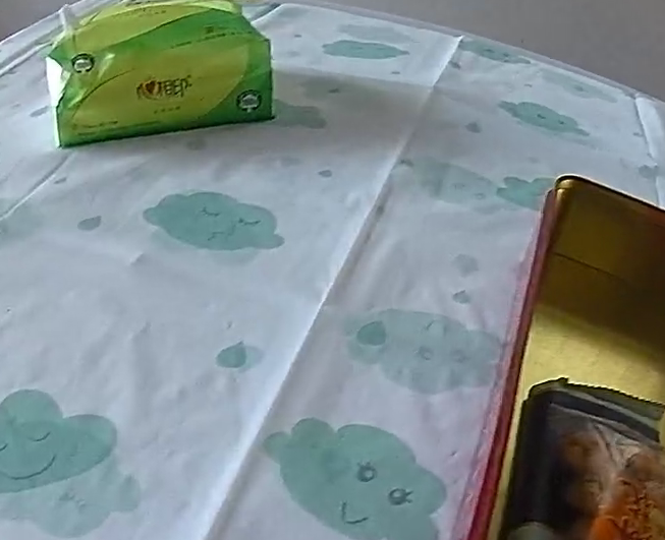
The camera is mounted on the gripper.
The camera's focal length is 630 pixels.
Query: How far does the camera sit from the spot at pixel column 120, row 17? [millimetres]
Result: The spot at pixel column 120, row 17 sits about 355 millimetres away.
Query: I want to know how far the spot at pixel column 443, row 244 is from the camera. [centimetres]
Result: Somewhere near 31.0 centimetres.
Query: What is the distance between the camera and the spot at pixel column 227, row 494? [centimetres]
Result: Approximately 19.7 centimetres.
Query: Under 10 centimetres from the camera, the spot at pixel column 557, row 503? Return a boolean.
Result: False
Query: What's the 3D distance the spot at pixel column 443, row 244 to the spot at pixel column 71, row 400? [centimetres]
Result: My estimate is 18.7 centimetres.
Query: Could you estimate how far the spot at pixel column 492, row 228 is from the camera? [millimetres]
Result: 326 millimetres from the camera.
